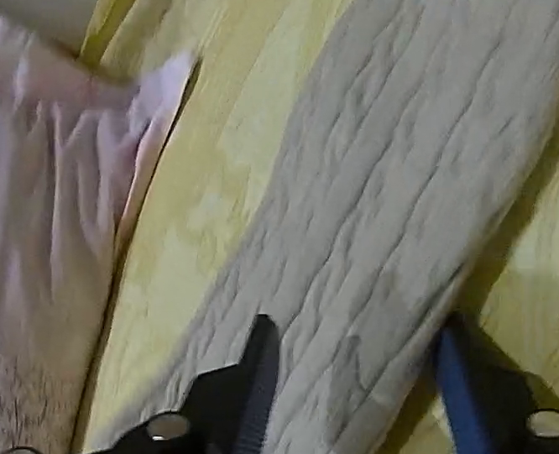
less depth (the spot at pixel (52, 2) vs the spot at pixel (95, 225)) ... the spot at pixel (95, 225)
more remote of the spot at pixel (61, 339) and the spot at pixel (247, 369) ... the spot at pixel (61, 339)
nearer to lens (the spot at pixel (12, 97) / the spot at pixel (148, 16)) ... the spot at pixel (12, 97)
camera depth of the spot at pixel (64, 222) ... 289 millimeters
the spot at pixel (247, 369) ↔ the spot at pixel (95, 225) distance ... 227 millimeters
